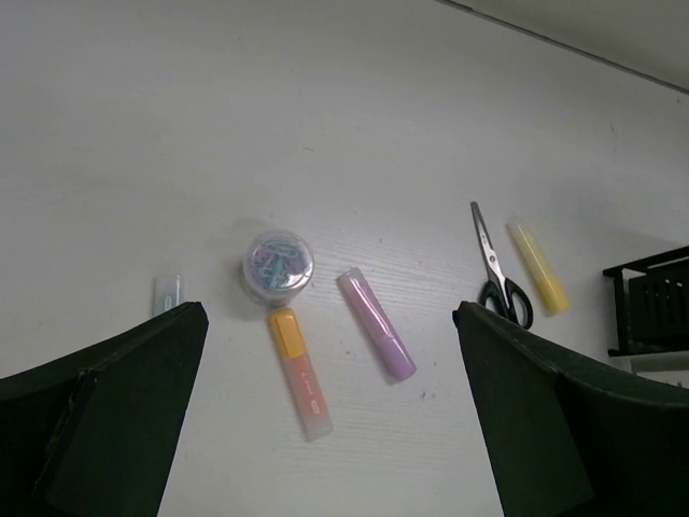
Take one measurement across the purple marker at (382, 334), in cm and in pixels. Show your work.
True size ~ 11.6 cm
Endpoints: (347, 273), (407, 377)
Size in pixels = sqrt((407 - 347)**2 + (377 - 273)**2) = 120 px
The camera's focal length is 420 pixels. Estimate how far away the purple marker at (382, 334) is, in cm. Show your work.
Distance from the camera = focal length * true size / size in pixels = 420 * 11.6 / 120 = 40.6 cm
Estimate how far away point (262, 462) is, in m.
0.356
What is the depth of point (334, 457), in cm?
37.5
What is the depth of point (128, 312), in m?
0.355
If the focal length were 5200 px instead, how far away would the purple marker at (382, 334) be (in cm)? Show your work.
Distance from the camera = focal length * true size / size in pixels = 5200 * 11.6 / 120 = 502.7 cm
